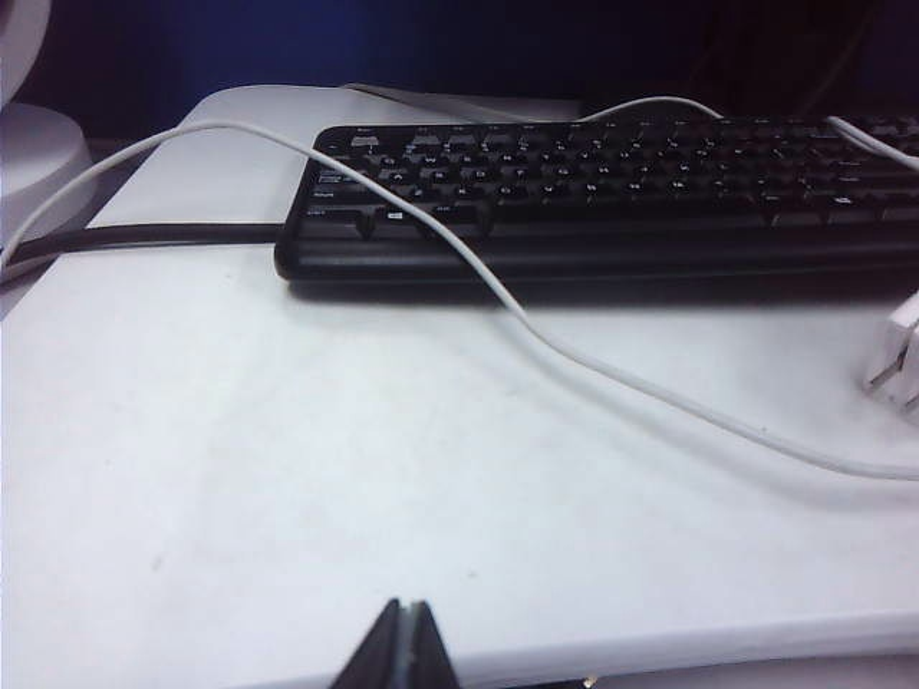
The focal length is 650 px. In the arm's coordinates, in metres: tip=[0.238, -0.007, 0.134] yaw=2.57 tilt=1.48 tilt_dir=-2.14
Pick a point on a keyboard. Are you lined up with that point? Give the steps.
Keyboard: at (603, 200)
Going straight down, the gripper lands: below the image
Gap right in the image ≈ 0.060 m
Gap up in the image ≈ 0.195 m
Image right, in the arm's axes = (cos(yaw), sin(yaw)) = (cos(2.57), sin(2.57)) = (-0.841, 0.541)
Image up, in the arm's axes = (-sin(yaw), cos(yaw)) = (-0.541, -0.841)
Move = gap right · image right + gap up · image up = 0.060 · (-0.841, 0.541) + 0.195 · (-0.541, -0.841) = (-0.156, -0.132) m
New position = tip + move = (0.238, -0.007) + (-0.156, -0.132) = (0.082, -0.139) m
Distance to move = √((-0.156)² + (-0.132)²) = 0.204 m
Lined up (within 0.02 m)? 0.204 ≥ 0.02, so no
